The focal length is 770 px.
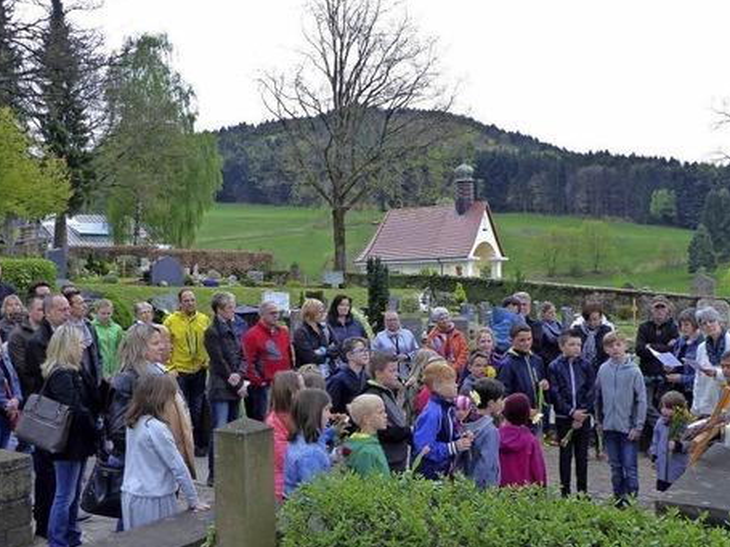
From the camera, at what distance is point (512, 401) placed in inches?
241

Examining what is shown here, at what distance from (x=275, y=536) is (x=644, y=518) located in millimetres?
1504

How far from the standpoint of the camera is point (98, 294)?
20.3 meters

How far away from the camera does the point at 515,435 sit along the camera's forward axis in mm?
6143

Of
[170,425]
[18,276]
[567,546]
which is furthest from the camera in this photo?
[18,276]

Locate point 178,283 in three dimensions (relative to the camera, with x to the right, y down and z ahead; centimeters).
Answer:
(-694, 35, 2897)

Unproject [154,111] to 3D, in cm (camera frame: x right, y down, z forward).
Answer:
(-1224, -945, 4504)

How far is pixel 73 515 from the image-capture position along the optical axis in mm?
5559

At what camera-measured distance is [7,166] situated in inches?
1230

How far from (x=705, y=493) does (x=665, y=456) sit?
12.4ft

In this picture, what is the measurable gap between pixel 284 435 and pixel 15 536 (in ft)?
8.03

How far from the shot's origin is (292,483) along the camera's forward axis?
458cm

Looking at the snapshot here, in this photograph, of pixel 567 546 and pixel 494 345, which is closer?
pixel 567 546

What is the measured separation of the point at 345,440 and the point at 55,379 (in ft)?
7.07

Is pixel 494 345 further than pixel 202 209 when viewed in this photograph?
No

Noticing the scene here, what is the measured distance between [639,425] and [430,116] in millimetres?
32163

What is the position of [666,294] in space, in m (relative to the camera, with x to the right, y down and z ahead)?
(16.63, 1.14, 42.37)

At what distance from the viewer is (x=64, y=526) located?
17.9 ft

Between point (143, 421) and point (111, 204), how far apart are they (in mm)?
45093

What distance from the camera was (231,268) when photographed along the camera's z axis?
1620 inches

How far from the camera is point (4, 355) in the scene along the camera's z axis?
23.4ft

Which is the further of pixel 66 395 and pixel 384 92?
pixel 384 92

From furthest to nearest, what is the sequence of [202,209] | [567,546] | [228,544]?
1. [202,209]
2. [228,544]
3. [567,546]
